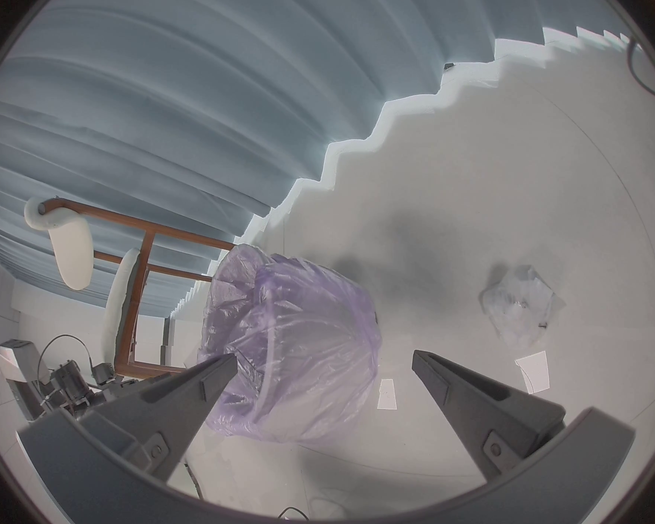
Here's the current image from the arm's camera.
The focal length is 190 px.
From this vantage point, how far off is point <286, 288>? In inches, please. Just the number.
6.9
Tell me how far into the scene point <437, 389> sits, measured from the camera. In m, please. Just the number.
0.069
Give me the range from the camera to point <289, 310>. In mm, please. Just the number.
167
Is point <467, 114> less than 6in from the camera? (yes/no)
No
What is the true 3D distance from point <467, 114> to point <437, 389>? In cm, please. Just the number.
50.6
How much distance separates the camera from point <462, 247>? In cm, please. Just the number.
27.3
